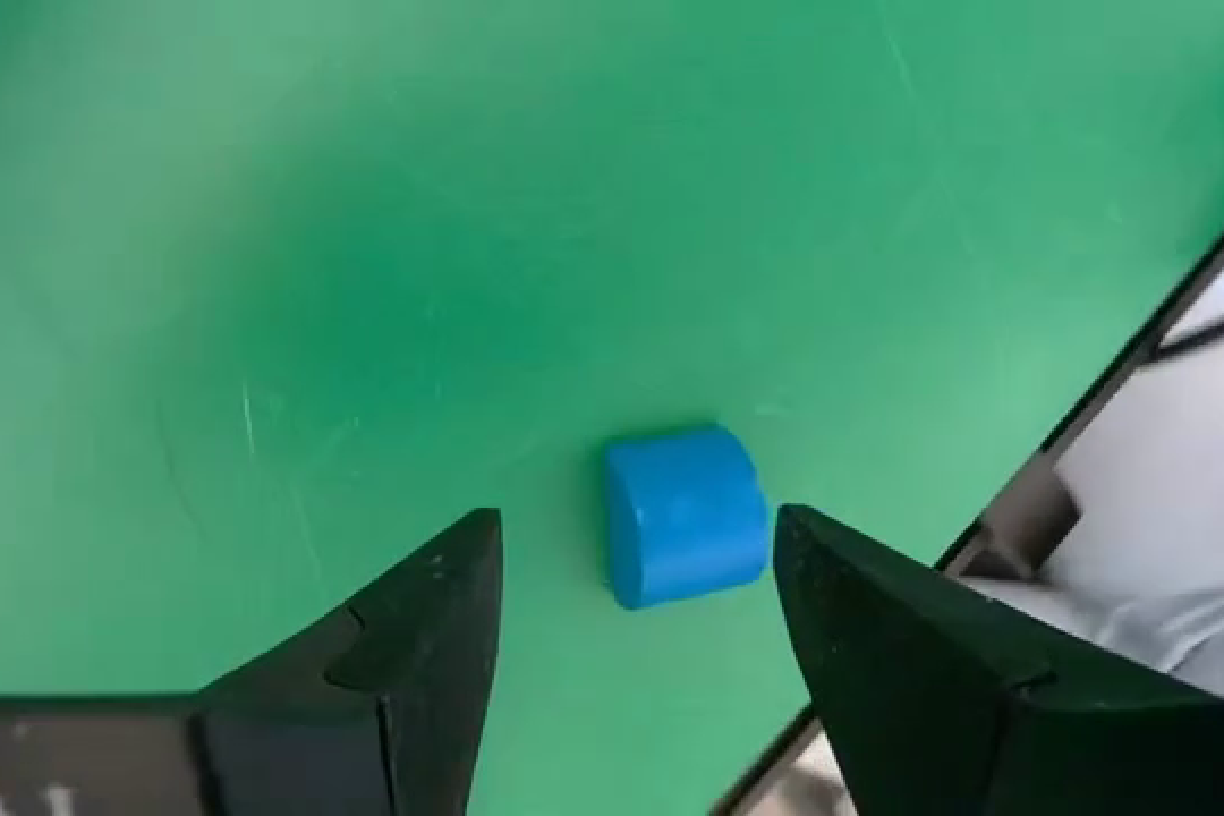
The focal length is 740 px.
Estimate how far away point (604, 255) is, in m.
0.143
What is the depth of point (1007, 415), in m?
0.188
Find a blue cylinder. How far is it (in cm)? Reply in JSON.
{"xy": [683, 490], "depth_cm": 14.9}
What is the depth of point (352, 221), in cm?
13.0
